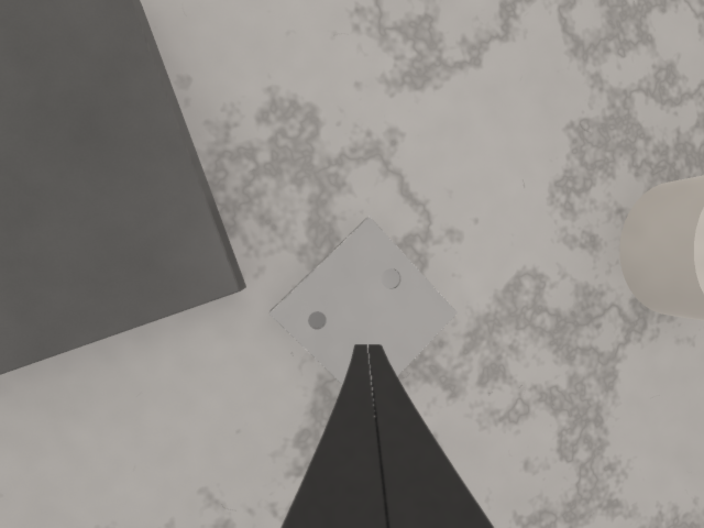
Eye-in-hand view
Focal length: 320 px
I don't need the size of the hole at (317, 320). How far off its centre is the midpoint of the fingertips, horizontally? around 2.7 cm
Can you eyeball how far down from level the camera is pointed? around 80 degrees
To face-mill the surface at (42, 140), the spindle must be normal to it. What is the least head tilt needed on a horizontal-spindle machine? around 90 degrees
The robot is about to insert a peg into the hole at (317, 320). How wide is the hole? around 1.1 cm
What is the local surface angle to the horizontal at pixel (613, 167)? around 0 degrees
